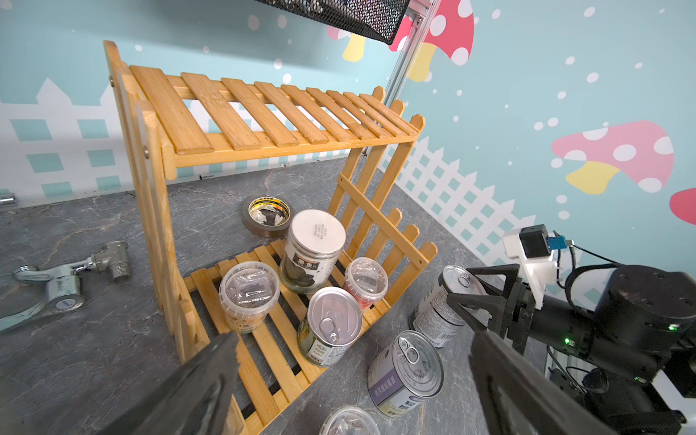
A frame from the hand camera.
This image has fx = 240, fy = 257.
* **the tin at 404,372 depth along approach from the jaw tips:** 0.120 meters.
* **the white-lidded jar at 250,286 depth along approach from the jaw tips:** 0.167 meters.
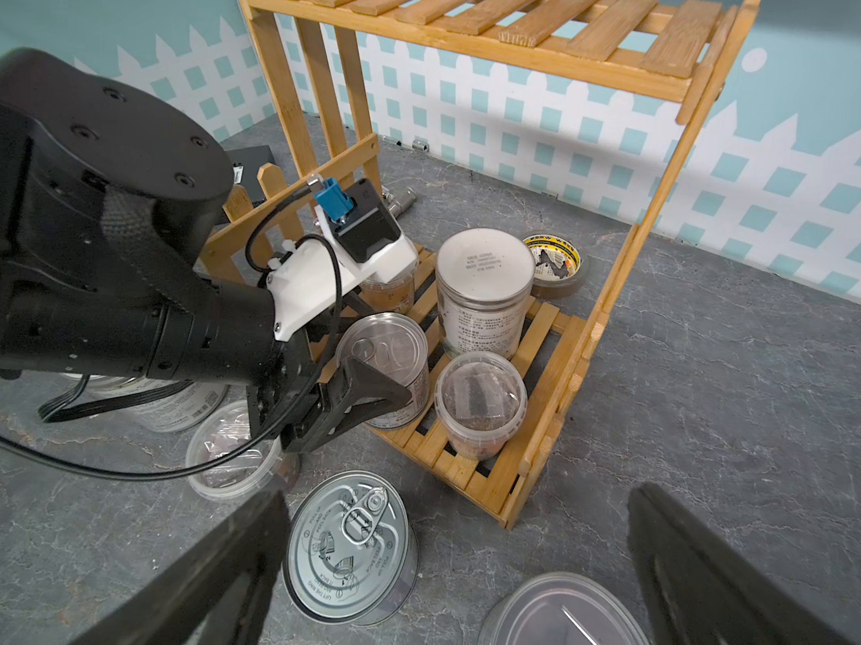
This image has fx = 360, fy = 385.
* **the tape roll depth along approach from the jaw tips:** 0.385 meters.
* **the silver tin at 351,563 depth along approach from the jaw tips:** 0.066 meters.
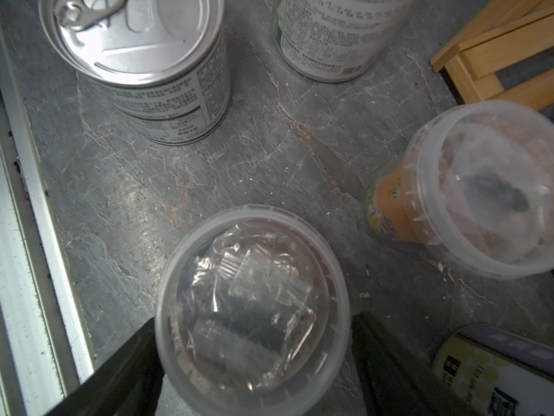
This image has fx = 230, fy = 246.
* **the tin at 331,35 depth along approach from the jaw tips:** 0.095 meters.
